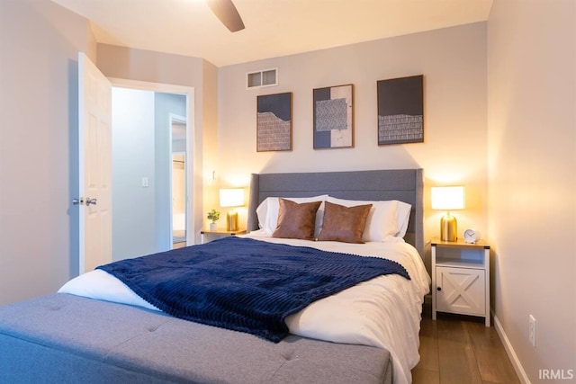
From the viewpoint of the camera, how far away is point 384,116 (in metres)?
3.25

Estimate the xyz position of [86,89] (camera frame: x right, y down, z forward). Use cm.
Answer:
(-160, -82, 265)

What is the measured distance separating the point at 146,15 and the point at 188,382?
297 centimetres

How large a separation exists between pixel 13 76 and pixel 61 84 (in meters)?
0.37

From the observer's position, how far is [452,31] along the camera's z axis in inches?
120

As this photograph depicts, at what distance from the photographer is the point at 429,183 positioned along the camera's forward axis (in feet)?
10.2

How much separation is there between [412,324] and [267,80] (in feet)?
9.92

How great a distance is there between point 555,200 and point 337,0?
2.13m

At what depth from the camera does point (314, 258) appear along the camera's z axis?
2.10m

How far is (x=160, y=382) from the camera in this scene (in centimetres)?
97

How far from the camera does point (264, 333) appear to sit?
45.0 inches

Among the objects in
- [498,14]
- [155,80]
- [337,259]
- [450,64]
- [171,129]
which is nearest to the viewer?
[337,259]

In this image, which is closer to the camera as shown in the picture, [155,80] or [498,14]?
[498,14]

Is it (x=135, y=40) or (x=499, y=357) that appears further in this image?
(x=135, y=40)

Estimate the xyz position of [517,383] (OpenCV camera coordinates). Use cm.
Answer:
(125, 104, 181)

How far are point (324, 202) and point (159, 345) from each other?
2.26 m

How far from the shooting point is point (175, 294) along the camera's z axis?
4.54 ft

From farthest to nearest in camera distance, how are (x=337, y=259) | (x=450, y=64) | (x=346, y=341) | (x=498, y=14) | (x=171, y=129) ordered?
1. (x=171, y=129)
2. (x=450, y=64)
3. (x=498, y=14)
4. (x=337, y=259)
5. (x=346, y=341)

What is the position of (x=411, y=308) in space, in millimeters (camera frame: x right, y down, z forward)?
(658, 618, 1768)

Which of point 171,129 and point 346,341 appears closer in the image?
point 346,341

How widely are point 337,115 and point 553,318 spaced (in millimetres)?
2523

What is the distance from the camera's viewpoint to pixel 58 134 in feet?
8.81

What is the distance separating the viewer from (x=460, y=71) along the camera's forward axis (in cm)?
302
